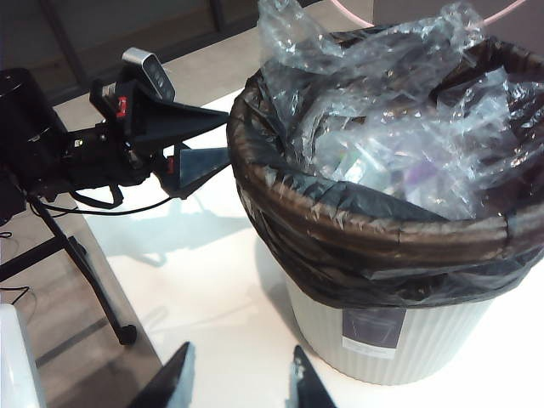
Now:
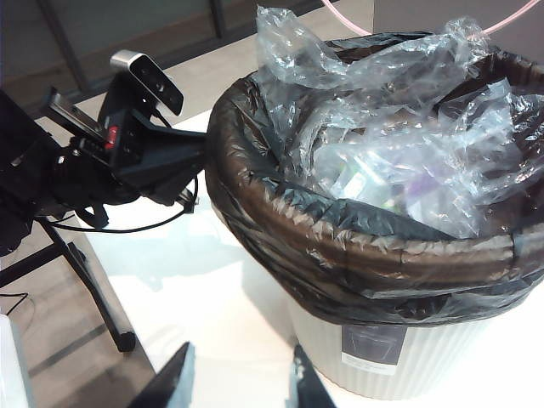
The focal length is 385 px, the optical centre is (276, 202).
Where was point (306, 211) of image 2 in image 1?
[305, 193]
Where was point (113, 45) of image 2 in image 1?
[113, 40]
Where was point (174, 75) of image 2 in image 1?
[174, 68]
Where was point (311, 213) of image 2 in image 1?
[310, 195]
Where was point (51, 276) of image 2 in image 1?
[52, 270]
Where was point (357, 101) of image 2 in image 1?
[358, 90]
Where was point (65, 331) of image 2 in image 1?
[66, 324]
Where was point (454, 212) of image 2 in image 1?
[452, 197]
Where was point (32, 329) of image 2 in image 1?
[34, 322]
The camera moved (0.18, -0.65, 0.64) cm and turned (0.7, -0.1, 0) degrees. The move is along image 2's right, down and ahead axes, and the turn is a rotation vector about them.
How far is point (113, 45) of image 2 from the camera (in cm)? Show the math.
In image 1: (113, 40)
Lens distortion: small
Corrected for the turn = (113, 40) rotated by (-0.7, 0.1, 0) degrees = (115, 46)
Disparity in x = 115 - 113 = 2 px, too small to triangulate
Estimated depth: about 256.2 cm
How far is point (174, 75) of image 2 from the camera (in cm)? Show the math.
In image 1: (174, 68)
Lens distortion: small
Corrected for the turn = (174, 68) rotated by (-0.7, 0.1, 0) degrees = (175, 73)
Disparity in y = 73 - 75 = -2 px, too small to triangulate
Estimated depth: about 269.8 cm
